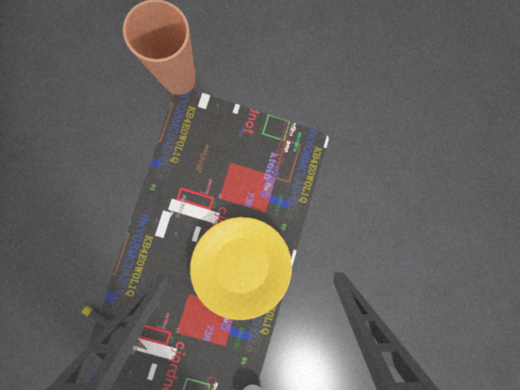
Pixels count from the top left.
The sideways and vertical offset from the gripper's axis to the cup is 13.6 cm left and 16.9 cm up.
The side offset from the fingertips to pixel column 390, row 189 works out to 21.7 cm right.
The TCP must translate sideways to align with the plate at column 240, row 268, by 2.8 cm left.
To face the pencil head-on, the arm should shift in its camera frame down.
